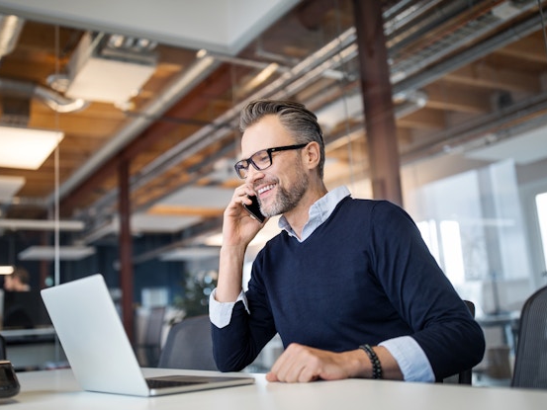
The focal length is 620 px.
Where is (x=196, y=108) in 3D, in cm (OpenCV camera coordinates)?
(-70, -88, 563)

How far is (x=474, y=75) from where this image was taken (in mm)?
3702

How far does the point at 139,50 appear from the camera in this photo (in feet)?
16.4

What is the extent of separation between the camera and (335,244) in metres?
1.74

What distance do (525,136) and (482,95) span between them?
409mm

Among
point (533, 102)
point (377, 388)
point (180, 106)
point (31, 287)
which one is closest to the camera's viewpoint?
point (377, 388)

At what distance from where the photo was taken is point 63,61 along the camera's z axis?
4.85 metres

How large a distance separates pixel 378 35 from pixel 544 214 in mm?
1795

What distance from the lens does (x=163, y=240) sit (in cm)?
571

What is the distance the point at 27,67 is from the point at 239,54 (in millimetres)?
1725

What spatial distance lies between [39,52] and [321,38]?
7.13 feet

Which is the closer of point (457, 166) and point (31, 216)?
point (457, 166)

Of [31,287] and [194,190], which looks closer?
[31,287]

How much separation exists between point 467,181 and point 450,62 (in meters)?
0.75

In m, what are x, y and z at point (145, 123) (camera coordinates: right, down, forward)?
(-1.13, -0.72, 5.47)

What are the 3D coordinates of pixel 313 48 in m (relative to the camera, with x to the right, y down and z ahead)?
(0.31, -1.21, 4.82)

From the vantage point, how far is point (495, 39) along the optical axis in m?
3.59

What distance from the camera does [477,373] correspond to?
11.8 ft

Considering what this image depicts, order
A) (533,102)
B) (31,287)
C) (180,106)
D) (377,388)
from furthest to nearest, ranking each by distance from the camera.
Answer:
(180,106) → (31,287) → (533,102) → (377,388)

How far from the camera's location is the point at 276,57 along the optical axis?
5.14m

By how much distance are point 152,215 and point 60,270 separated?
4.12 feet

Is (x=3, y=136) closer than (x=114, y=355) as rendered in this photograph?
No

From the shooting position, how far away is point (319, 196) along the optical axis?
1990mm
